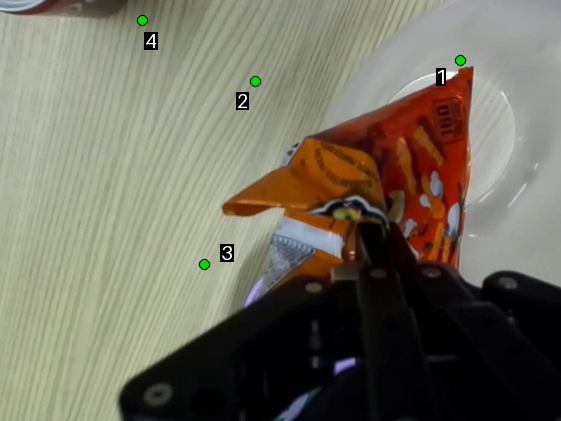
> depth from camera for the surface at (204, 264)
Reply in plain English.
The z-distance from the camera to the surface at (204, 264) is 0.367 metres.
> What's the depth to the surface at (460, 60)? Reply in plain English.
The surface at (460, 60) has a depth from the camera of 0.308 metres.
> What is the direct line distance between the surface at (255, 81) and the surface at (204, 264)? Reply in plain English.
Going straight from the surface at (255, 81) to the surface at (204, 264) covers 0.146 metres.
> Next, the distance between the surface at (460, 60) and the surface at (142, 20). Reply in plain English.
As the crow flies, the surface at (460, 60) to the surface at (142, 20) is 0.211 metres.
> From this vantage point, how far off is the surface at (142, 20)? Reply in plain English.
From the look of it, the surface at (142, 20) is 0.302 metres from the camera.
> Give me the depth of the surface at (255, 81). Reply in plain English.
The distance between the lens and the surface at (255, 81) is 0.316 metres.
